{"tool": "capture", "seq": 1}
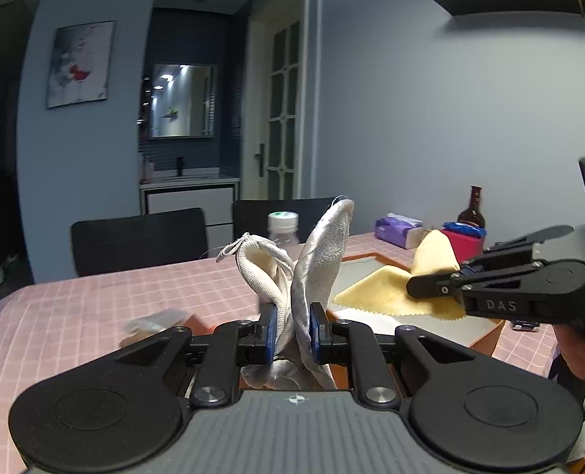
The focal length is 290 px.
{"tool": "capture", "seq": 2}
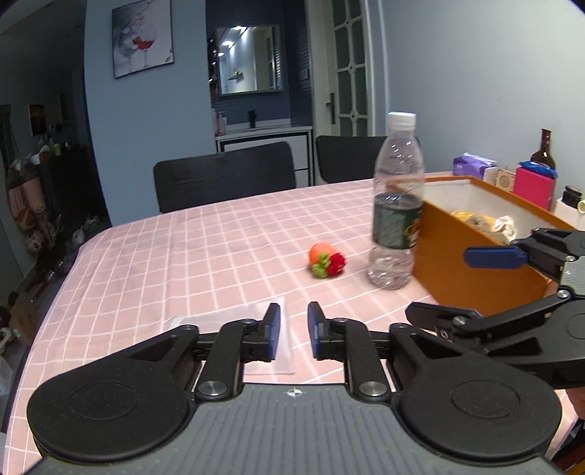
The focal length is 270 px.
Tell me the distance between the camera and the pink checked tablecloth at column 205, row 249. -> 48.7 centimeters.
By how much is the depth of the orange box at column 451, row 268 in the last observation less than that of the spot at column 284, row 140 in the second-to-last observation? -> 162.8 centimeters.
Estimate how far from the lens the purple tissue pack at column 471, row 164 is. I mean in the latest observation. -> 78.3 centimeters.
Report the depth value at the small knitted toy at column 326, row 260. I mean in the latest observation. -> 37.5 centimeters.
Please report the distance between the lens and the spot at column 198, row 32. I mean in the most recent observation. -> 141.7 centimeters.
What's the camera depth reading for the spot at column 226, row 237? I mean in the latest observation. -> 51.8 centimeters.
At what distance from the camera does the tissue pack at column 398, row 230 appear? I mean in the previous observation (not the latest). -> 97.7 centimeters.
